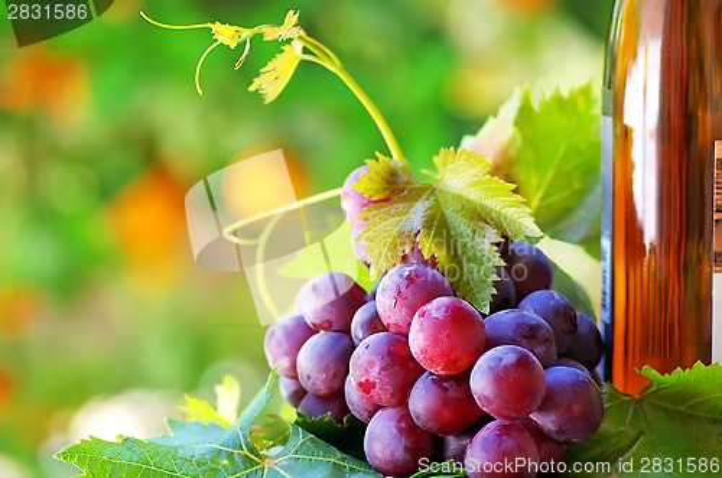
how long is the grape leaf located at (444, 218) approx. 5.6 cm
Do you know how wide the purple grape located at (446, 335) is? approx. 2.1 cm
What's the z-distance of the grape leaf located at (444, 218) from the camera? approx. 44.1 cm
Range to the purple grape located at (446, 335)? approx. 40.8 cm
